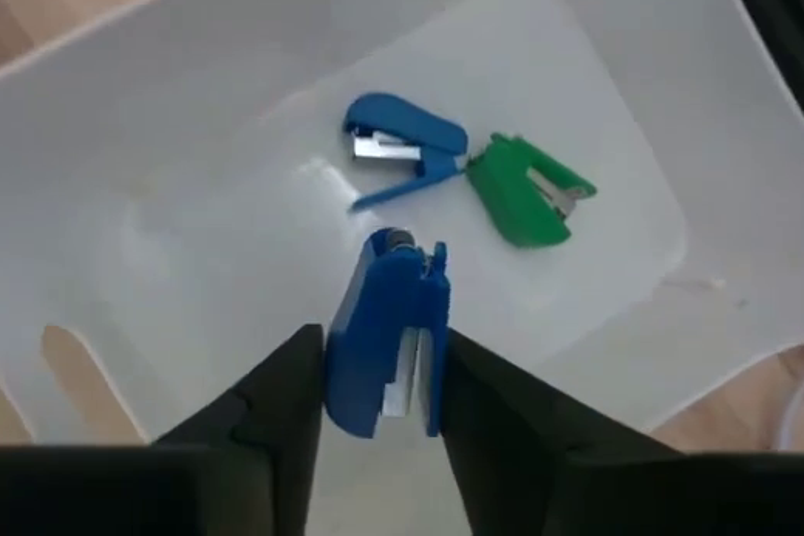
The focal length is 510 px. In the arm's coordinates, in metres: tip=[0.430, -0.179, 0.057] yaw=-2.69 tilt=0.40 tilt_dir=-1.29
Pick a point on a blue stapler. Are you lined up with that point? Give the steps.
Blue stapler: pixel (388, 328)
Going straight down, the gripper lands at: (381, 348)
Offset right in the image: about -0.001 m
Offset up in the image: about 0.006 m
Image right, in the arm's axes = (cos(yaw), sin(yaw)) = (cos(-2.69), sin(-2.69)) = (-0.900, -0.436)
Image up, in the arm's axes = (-sin(yaw), cos(yaw)) = (0.436, -0.900)
Move = offset right * image right + offset up * image up = -0.001 * (-0.900, -0.436) + 0.006 * (0.436, -0.900) = (0.004, -0.005) m
New position = tip + move = (0.430, -0.179) + (0.004, -0.005) = (0.434, -0.184) m
Length of the move = sqrt(0.004^2 + (-0.005)^2) = 0.006 m
Lined up (within 0.02 m)? 0.006 < 0.02, so yes
